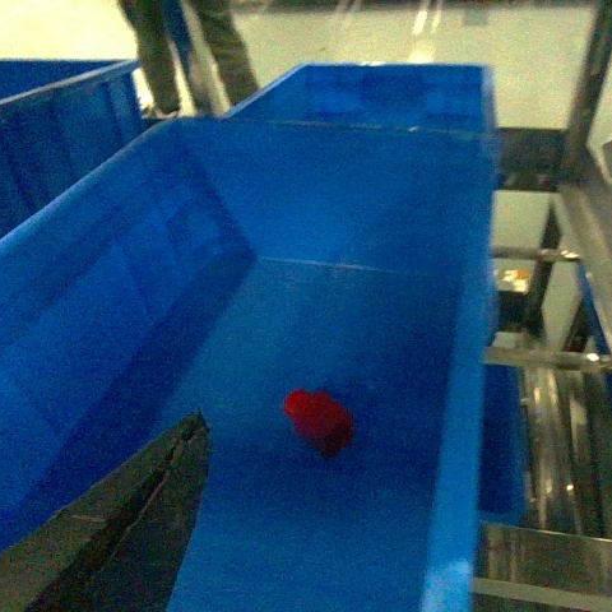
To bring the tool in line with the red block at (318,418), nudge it left.
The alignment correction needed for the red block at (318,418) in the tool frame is 5.6cm left and 19.3cm down.
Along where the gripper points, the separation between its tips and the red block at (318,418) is 22.4cm.
